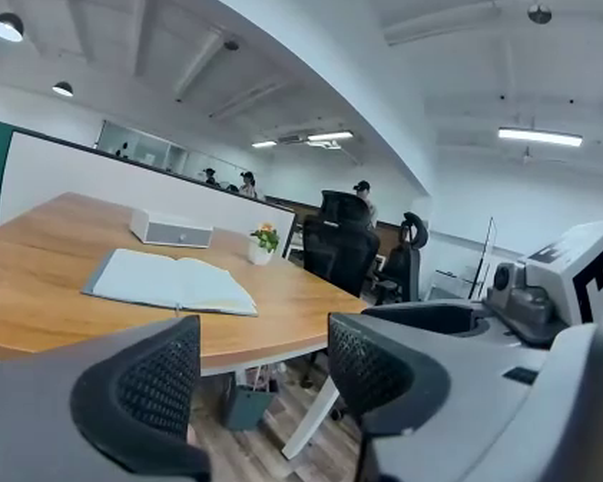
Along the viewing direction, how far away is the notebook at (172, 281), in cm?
The depth is 38.7 centimeters.
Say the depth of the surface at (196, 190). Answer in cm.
111.2 centimeters, roughly.
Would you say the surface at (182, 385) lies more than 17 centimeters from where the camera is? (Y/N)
N
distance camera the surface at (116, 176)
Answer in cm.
Close to 79.4 centimeters.
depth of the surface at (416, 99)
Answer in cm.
Roughly 290.4 centimeters from the viewpoint.
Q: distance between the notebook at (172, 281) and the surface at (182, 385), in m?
0.380 meters
